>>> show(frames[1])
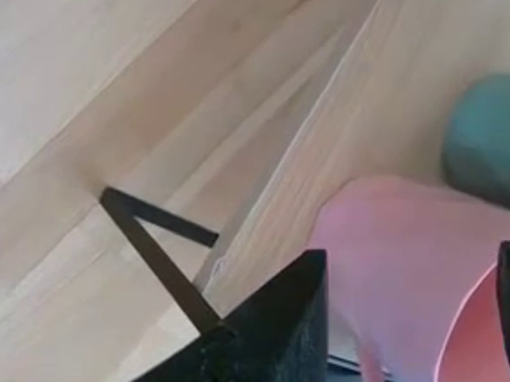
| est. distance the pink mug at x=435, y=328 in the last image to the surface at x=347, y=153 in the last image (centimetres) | 9.5 |
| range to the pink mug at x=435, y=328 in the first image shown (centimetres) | 20.0 |
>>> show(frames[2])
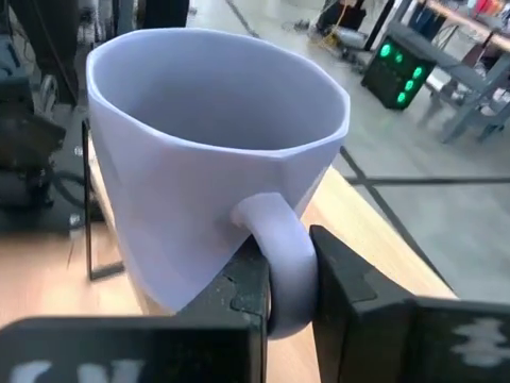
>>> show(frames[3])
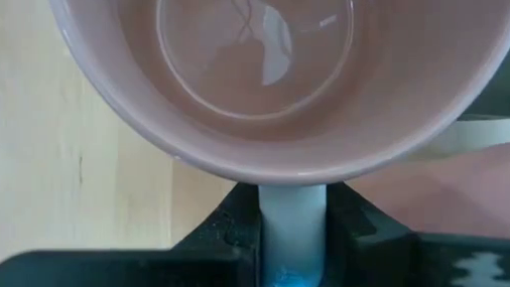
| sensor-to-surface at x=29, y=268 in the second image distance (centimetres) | 30.7 |
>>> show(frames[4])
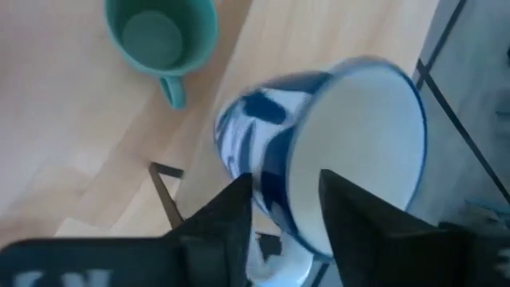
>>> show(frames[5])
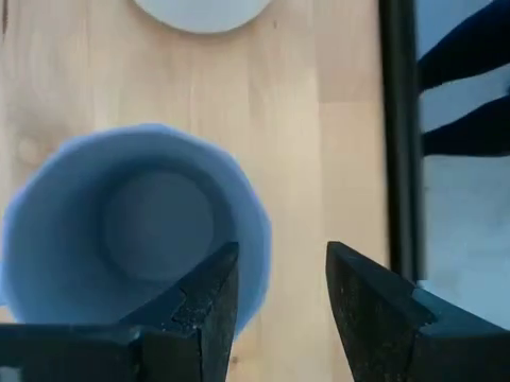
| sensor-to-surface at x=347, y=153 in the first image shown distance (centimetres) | 26.5 |
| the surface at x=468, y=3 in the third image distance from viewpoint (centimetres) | 8.6 |
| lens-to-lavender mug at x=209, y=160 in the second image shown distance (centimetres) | 8.8 |
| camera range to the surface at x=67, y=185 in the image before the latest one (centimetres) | 26.9 |
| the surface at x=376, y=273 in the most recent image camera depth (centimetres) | 8.2 |
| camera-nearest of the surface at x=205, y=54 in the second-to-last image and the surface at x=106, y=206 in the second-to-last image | surface at x=205, y=54 in the second-to-last image |
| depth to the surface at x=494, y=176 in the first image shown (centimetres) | 26.8 |
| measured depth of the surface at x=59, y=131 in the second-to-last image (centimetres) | 26.0 |
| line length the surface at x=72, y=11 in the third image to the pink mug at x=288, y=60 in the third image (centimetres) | 8.9 |
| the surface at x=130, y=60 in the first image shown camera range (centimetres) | 35.4 |
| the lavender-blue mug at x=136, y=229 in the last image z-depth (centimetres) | 20.5 |
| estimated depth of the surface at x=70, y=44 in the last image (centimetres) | 20.4 |
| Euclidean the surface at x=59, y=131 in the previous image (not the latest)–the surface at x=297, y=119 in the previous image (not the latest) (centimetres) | 27.1 |
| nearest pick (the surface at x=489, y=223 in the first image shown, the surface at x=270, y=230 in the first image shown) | surface at x=489, y=223 in the first image shown |
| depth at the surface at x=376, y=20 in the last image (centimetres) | 25.5 |
